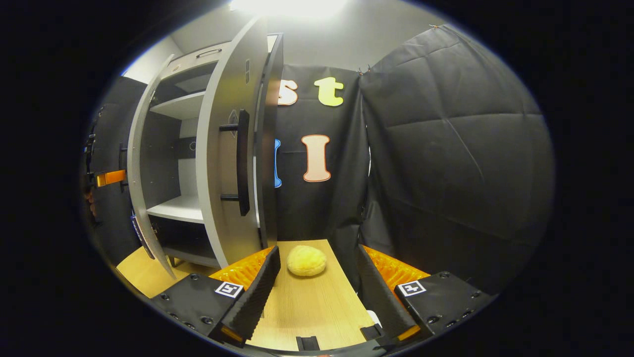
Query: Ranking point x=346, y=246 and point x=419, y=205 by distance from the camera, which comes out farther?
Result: point x=346, y=246
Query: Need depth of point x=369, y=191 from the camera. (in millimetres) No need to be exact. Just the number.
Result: 977
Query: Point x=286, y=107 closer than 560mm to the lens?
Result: no
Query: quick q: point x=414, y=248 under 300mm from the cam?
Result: no
